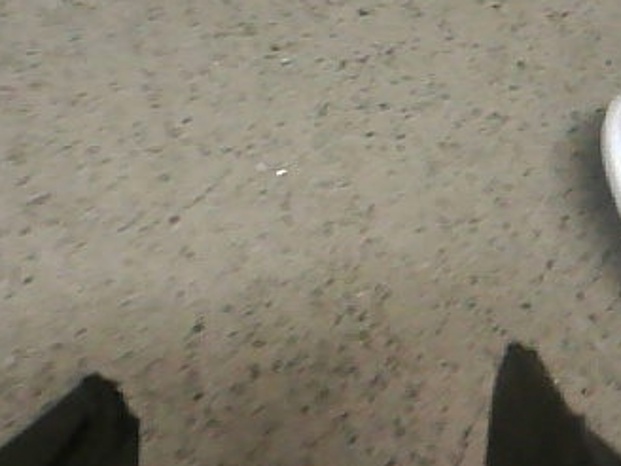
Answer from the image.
Input: Is the camera more than 20 inches away from the surface at (188, 442)? (yes/no)
Output: No.
Input: Determine the distance from the surface at (557, 338) to the surface at (188, 442). I need it in inches. A rough figure will do. Leave out the unit.
Output: 4
Input: Am I right that the surface at (16, 455) is closer to the camera than the surface at (557, 338), or not? (yes/no)
Output: Yes.
Input: Quick one: depth of the surface at (53, 35) in inches? A rough figure will do. Leave out the unit.
Output: 11
Input: So how far away from us is the surface at (296, 42) in this picture in inches? A rough figure will do. Leave out the unit.
Output: 11
Input: Distance of the surface at (260, 381) from the lens in inches? A rough figure will do. Leave out the unit.
Output: 10
